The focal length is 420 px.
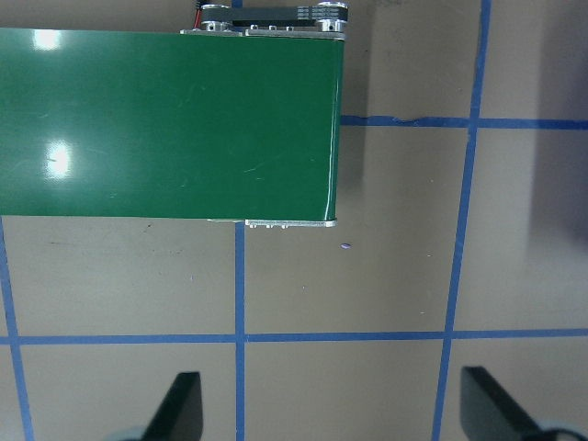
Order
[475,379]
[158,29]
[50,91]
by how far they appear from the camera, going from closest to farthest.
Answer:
[475,379] < [50,91] < [158,29]

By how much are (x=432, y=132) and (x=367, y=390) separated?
30.9 cm

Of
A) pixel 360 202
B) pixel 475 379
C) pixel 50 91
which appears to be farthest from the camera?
pixel 360 202

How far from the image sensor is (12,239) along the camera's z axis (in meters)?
0.437

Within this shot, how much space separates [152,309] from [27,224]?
153 mm

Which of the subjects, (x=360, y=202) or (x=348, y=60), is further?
(x=360, y=202)

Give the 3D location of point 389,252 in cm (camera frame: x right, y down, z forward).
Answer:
(10.0, 3.6, 46.8)

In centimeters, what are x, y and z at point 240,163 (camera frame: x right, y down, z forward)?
(-4.9, -4.7, 36.1)

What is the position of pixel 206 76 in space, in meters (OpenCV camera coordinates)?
(-0.075, -0.117, 0.346)

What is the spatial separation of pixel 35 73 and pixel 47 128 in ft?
0.141

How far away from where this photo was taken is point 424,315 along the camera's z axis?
19.29 inches

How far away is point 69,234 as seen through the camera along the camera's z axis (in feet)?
1.443

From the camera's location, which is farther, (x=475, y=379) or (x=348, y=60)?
(x=348, y=60)

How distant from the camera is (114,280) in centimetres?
45.6

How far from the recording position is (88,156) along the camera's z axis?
354 mm

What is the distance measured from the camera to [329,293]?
47.5 cm

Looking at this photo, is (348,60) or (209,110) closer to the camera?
(209,110)

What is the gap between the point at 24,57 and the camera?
13.24 inches

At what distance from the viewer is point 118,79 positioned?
0.344 meters

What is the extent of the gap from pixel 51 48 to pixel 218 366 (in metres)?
0.357

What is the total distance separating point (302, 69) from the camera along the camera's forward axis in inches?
13.69

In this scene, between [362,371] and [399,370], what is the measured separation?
0.145 feet

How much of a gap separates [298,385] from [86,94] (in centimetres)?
37.8
